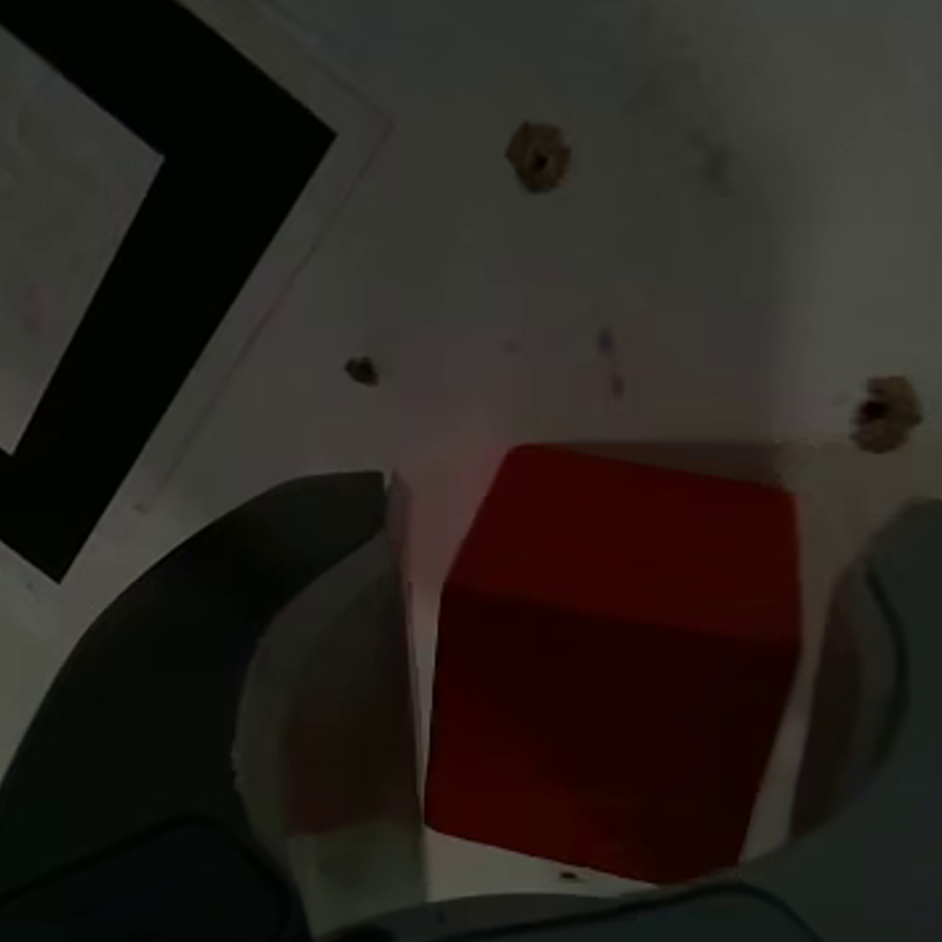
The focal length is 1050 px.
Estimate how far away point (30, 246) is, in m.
0.16
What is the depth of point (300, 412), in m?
0.16
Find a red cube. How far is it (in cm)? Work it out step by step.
Pixel: (623, 633)
Edges: (438, 635), (785, 698)
Size in the image = sqrt((785 - 438)^2 + (698 - 635)^2) = 353 px
Real size: about 3.8 cm
Depth = focal length * real size / size in the image = 1050 * 3.8 / 353 = 11.3 cm
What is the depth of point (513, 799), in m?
0.12
